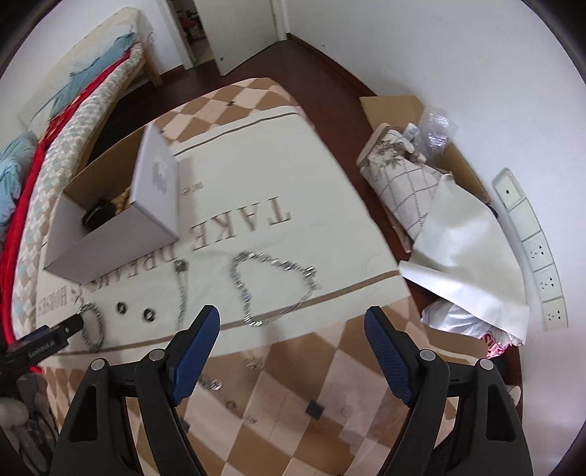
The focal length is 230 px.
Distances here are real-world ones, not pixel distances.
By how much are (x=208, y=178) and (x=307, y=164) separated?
0.352ft

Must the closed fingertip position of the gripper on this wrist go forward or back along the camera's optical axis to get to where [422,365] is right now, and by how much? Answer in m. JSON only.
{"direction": "back", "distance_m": 0.065}

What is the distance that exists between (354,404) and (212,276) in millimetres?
158

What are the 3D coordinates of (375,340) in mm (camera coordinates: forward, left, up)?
(95, -40, -43)

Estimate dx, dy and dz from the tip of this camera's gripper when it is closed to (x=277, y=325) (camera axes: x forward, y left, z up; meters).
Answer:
(0.038, 0.012, -0.023)

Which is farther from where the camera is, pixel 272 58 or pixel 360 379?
pixel 272 58

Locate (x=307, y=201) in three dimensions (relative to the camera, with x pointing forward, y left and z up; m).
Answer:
(0.204, -0.015, 0.043)

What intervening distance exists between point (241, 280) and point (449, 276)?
44.7 centimetres

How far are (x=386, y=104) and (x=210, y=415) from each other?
788 mm

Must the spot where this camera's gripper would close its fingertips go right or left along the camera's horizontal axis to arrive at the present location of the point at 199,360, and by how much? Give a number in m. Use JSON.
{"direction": "left", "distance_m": 0.040}

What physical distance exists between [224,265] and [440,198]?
51.8 centimetres

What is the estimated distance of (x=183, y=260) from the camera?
195 millimetres

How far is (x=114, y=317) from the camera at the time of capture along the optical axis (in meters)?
0.182

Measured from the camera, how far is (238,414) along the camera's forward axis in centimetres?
14.3

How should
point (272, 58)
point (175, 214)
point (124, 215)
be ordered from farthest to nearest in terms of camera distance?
point (272, 58) > point (175, 214) > point (124, 215)

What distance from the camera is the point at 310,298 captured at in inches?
6.78

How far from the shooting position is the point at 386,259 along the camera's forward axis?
0.177 m

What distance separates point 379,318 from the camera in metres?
0.096

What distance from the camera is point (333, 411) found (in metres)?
0.138

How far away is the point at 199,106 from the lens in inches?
11.50

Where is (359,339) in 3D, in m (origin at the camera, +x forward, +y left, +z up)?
(0.157, -0.052, -0.069)

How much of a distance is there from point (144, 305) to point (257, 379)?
130 millimetres

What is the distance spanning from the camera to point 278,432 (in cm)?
13.4

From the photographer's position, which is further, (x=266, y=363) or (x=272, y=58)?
(x=272, y=58)

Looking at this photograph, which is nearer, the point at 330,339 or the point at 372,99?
the point at 330,339

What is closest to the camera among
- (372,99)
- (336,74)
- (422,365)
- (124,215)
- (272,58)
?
(422,365)

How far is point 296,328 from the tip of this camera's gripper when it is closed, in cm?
4.3
